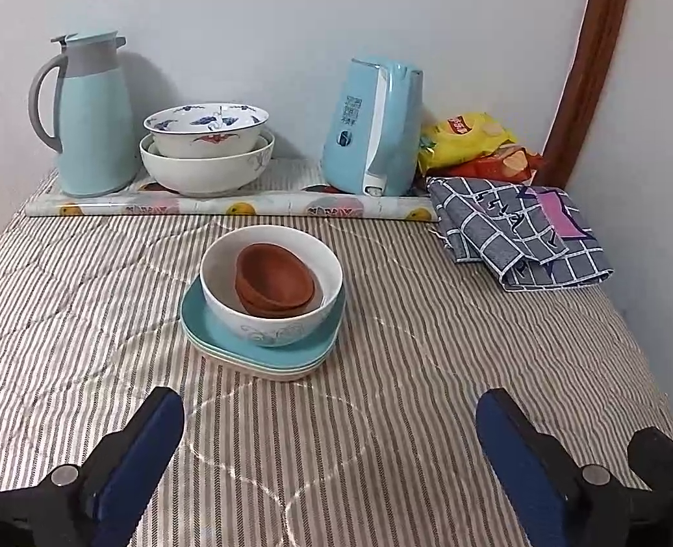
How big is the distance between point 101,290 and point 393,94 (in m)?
0.410

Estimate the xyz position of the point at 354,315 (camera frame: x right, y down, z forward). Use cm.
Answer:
(1.9, 4.4, 41.3)

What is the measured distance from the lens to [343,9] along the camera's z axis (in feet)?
1.746

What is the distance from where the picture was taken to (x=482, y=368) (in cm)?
38.0

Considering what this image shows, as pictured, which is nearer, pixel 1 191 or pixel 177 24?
pixel 177 24

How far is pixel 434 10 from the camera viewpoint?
55.0cm

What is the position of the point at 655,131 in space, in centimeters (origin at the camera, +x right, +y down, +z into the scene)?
(55.2, -24.9, 49.3)

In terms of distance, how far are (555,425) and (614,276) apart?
1.466 feet

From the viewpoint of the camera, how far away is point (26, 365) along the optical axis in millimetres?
292

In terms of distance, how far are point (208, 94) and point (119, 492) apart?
63.6cm

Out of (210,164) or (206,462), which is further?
(210,164)

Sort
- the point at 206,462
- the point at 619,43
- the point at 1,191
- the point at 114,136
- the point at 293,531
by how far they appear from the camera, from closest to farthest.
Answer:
1. the point at 293,531
2. the point at 206,462
3. the point at 114,136
4. the point at 619,43
5. the point at 1,191

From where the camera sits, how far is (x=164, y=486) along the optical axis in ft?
0.811

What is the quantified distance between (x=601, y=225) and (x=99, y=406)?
0.839 m

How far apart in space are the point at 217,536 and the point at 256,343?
0.157m

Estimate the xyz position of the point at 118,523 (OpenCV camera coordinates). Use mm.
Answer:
(-47, 54, 65)

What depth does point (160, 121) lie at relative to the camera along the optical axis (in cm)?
52.8

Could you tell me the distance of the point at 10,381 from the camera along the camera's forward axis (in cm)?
27.5

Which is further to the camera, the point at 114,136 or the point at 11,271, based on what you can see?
the point at 114,136

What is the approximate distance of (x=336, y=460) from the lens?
0.947 feet

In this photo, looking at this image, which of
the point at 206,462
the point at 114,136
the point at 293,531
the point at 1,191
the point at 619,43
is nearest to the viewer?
the point at 293,531

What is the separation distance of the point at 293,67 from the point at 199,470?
580mm

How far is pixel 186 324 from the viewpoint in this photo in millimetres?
317
